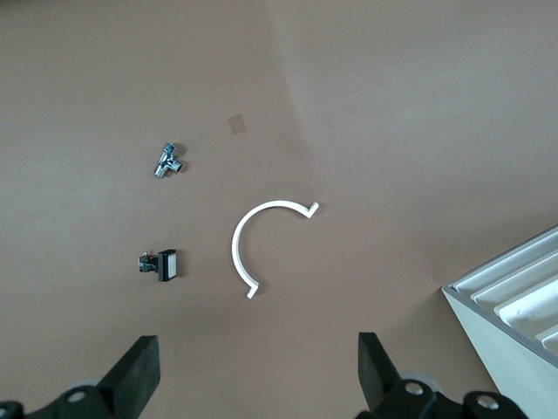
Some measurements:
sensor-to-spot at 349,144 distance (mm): 568
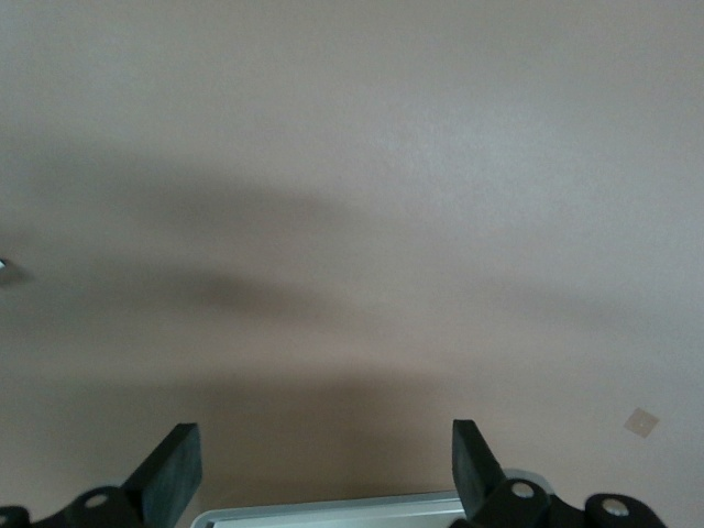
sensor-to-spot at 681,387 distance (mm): 399
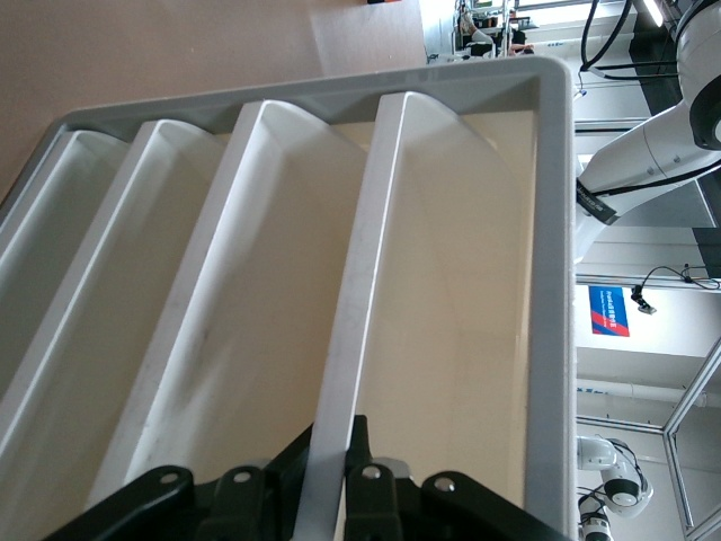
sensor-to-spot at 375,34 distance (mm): 853
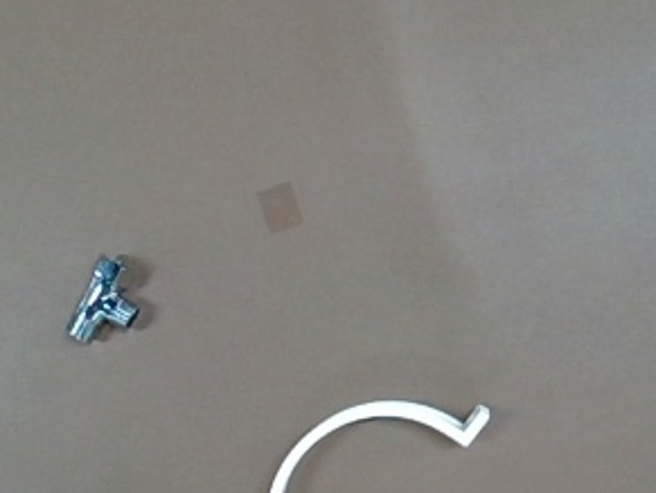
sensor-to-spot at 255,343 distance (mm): 582
